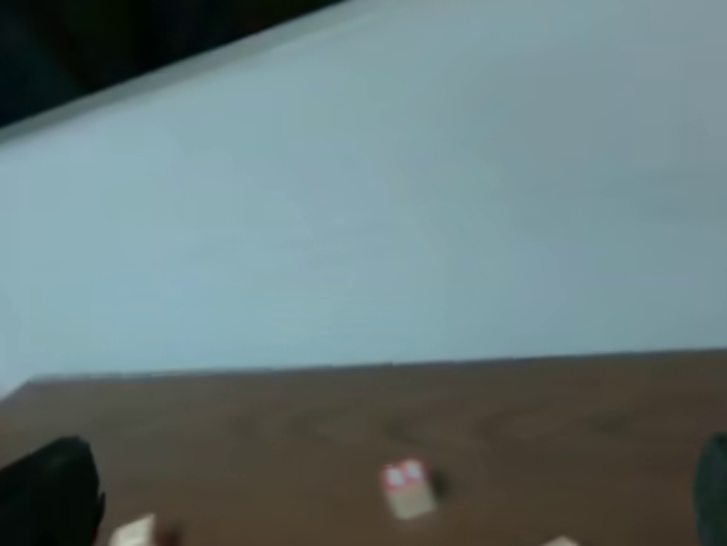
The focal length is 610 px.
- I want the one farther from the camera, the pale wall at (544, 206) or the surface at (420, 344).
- the surface at (420, 344)
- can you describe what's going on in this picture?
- it's a blurry close view of a brown surface with a few small blocks on it, one of them with red and white markings. a plain pale panel rises behind them, with a dark area in the top left corner. dark gripper parts poke in at the lower left and right edges.
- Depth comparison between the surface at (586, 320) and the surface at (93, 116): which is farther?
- the surface at (93, 116)
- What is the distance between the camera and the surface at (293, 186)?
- approximately 0.683 metres
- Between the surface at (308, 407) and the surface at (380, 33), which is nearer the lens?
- the surface at (380, 33)
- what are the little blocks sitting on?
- they're on a dark brown surface that looks like wood.
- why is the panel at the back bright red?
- it isn't red, it's a pale bluish grey.
